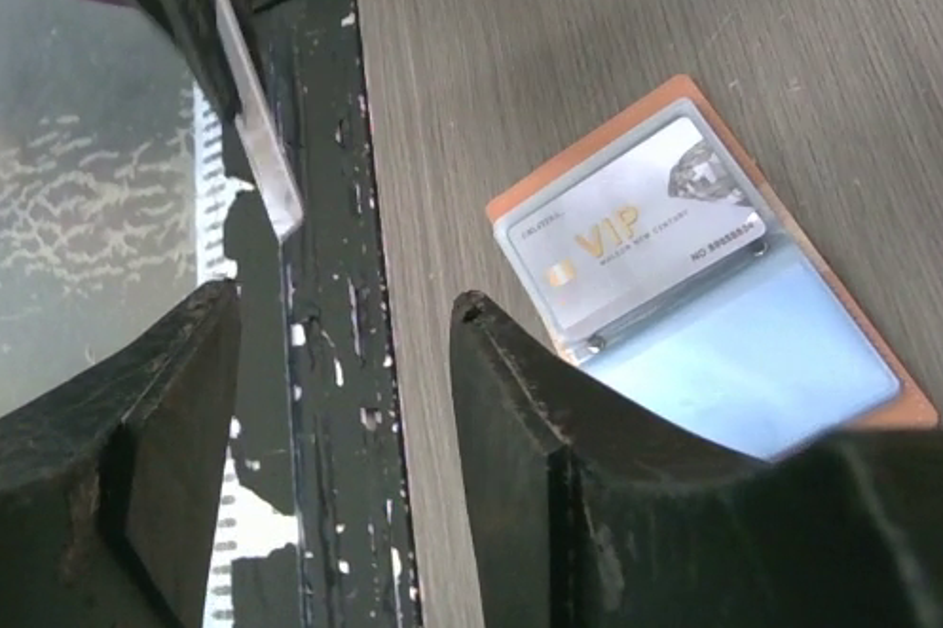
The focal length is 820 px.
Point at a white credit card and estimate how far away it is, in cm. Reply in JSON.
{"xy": [655, 219], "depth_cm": 31.6}
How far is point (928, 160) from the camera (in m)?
0.28
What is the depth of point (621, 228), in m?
0.32
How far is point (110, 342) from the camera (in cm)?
50.8
